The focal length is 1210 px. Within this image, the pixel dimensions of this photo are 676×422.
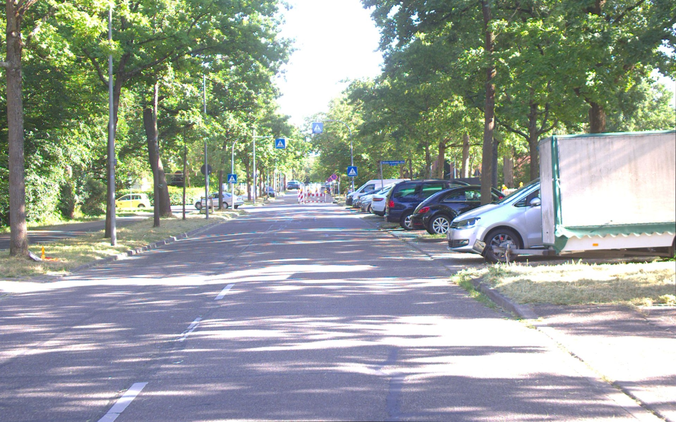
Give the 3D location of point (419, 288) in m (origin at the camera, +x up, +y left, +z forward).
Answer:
(-1.24, -1.27, 18.30)

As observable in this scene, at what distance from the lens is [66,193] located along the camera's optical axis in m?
60.2

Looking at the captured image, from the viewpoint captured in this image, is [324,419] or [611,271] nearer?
[324,419]

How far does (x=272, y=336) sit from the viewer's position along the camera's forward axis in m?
12.7

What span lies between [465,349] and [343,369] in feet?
5.79

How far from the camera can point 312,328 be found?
13309mm

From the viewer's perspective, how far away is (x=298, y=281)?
66.3 ft

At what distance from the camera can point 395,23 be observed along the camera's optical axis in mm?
31317

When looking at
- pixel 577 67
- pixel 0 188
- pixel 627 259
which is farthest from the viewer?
pixel 0 188

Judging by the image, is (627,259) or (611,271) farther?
(627,259)

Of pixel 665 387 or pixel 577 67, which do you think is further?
pixel 577 67

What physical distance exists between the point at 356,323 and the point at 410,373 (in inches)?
148

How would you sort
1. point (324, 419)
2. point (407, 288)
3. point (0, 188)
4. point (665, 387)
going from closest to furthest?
point (324, 419) → point (665, 387) → point (407, 288) → point (0, 188)

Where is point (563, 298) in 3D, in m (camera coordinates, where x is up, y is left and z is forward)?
(-1.13, -2.84, 15.02)

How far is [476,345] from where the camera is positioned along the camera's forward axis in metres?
11.9

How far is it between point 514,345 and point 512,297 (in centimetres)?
394

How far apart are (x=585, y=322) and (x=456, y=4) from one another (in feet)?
72.2

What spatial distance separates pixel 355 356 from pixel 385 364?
0.65 meters

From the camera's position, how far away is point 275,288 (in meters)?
18.7

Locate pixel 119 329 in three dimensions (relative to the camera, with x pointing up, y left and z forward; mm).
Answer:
(-1444, 2560, 14255)

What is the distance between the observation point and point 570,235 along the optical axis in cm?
1998

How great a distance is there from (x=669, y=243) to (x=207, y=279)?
818 cm

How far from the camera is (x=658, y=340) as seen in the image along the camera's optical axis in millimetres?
12044
